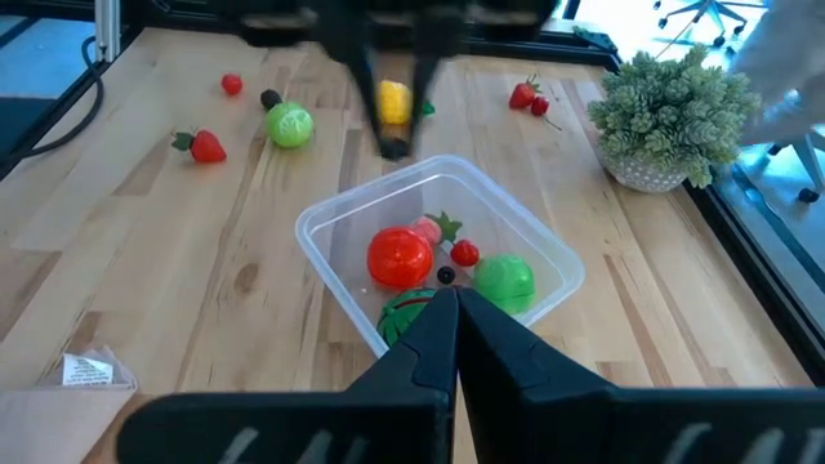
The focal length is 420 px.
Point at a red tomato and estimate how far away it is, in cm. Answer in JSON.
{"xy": [400, 251], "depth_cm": 32.9}
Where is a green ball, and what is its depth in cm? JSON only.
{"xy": [290, 124], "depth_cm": 44.7}
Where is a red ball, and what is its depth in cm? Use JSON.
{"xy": [230, 83], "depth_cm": 52.3}
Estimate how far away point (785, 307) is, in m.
0.381
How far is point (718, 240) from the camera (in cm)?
45.6
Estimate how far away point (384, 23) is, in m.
0.233
